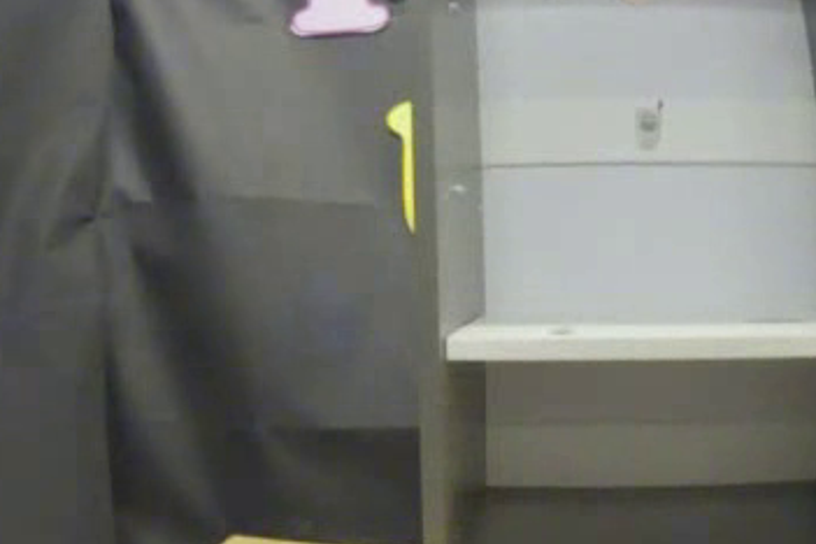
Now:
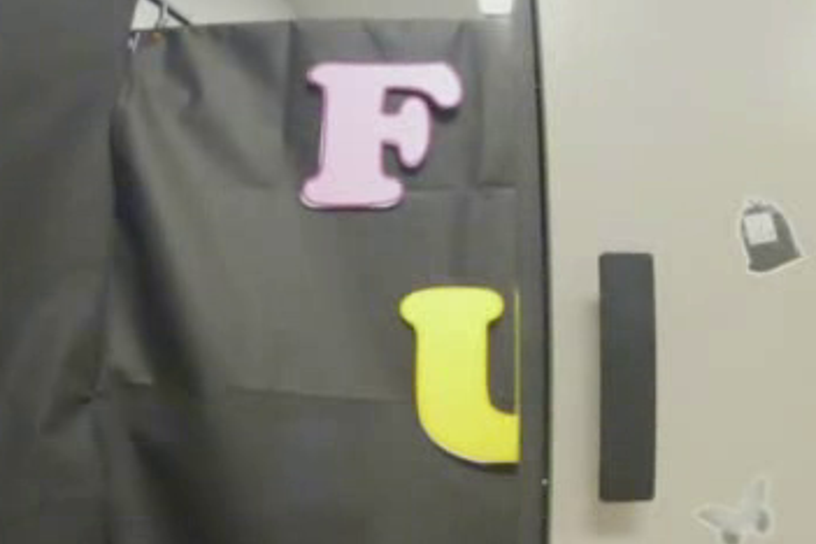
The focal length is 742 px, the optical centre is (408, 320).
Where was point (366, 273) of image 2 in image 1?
[354, 91]
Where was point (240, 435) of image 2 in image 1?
[235, 248]
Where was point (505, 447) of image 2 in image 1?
hidden
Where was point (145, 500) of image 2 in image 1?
[147, 317]
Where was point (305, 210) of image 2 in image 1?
[296, 39]
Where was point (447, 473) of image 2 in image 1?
hidden
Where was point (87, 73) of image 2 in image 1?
out of view
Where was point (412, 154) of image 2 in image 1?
out of view
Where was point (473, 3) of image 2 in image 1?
out of view
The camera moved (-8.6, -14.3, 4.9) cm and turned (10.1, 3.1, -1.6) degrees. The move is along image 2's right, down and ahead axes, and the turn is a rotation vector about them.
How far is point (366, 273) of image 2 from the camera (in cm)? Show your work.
In image 1: (354, 91)
Lens distortion: too large to triangulate
Depth by eye ~ 126.8 cm
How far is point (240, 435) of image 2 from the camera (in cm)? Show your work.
In image 1: (235, 248)
Lens distortion: too large to triangulate
Depth by eye ~ 114.8 cm
